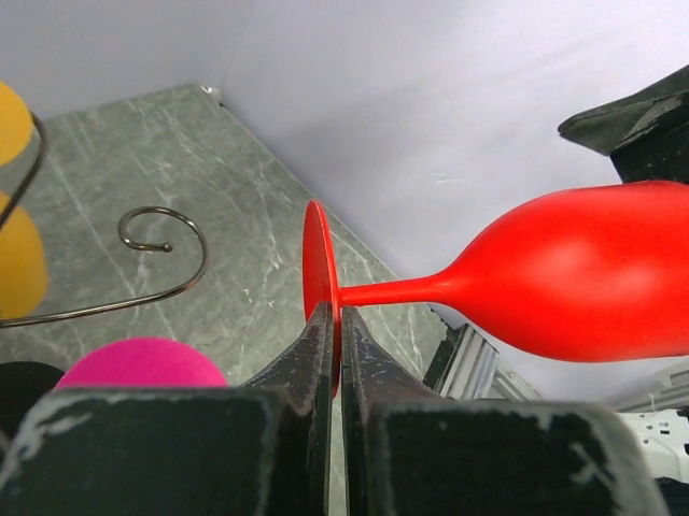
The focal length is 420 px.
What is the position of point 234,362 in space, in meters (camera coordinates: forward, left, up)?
(0.568, 0.147, -0.138)

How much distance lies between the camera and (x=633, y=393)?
2.559 ft

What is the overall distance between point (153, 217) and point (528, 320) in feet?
1.912

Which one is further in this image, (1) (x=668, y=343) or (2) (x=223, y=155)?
(2) (x=223, y=155)

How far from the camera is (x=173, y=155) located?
2.308 ft

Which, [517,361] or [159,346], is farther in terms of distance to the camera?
[517,361]

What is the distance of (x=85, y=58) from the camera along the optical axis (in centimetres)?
58.6

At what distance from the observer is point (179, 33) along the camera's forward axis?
0.683m

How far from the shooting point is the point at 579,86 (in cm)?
57.7

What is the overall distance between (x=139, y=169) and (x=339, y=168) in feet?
1.189

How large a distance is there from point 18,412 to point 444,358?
64.1 cm

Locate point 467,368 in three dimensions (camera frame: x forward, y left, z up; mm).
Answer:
(809, -239, -207)

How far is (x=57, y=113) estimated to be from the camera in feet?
2.050

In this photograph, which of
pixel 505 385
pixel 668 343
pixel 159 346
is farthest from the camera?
pixel 505 385

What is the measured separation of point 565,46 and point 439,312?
0.516 m

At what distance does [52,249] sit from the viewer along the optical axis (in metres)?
0.519

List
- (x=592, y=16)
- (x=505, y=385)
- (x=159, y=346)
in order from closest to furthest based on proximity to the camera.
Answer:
(x=159, y=346)
(x=592, y=16)
(x=505, y=385)

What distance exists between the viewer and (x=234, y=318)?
1.978 feet

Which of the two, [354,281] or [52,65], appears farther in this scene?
[354,281]

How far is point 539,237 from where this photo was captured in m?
0.163

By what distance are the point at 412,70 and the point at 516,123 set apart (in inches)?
7.24

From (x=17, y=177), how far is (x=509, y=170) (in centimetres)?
71.0

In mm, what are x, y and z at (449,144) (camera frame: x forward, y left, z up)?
(708, -178, 196)
